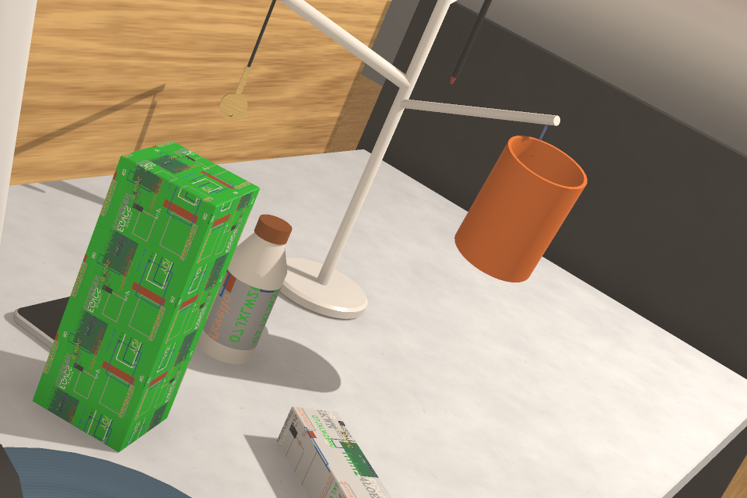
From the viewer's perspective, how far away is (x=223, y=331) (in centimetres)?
112.3

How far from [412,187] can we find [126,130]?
464 millimetres

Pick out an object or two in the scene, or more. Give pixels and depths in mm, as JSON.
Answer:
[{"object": "box", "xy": [144, 292], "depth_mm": 907}, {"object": "mug", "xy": [520, 208], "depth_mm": 1092}]

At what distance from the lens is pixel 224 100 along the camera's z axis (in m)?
1.251

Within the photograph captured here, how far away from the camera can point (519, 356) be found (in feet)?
4.644

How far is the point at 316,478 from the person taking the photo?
98.6 centimetres

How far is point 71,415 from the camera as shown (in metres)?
0.950

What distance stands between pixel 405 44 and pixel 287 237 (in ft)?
2.574

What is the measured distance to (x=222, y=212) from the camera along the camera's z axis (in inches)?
35.18

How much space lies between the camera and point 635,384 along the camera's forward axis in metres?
1.479

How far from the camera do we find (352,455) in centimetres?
100.3

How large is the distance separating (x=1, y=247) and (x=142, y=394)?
0.302 metres

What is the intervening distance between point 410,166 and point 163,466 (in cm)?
96.6

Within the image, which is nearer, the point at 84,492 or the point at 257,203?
the point at 84,492

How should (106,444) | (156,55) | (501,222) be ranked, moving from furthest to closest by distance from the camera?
(156,55)
(501,222)
(106,444)

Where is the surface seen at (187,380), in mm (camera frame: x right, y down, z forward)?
(-155, 109, 1079)

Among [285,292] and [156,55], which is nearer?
[285,292]

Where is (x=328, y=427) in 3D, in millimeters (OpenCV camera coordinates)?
(-35, 141, 1028)
